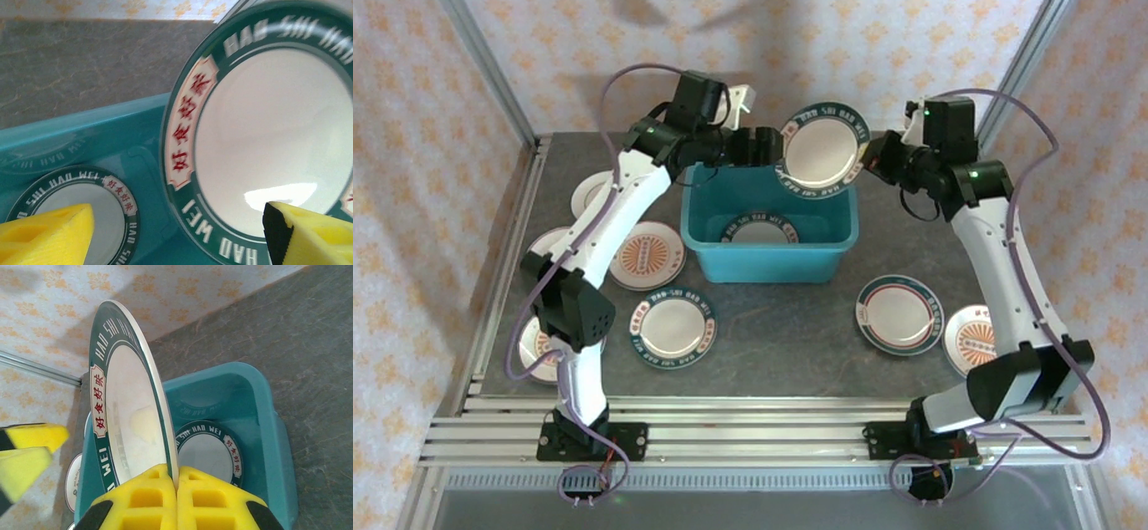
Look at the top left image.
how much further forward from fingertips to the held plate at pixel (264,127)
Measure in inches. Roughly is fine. 3in
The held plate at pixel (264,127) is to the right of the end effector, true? yep
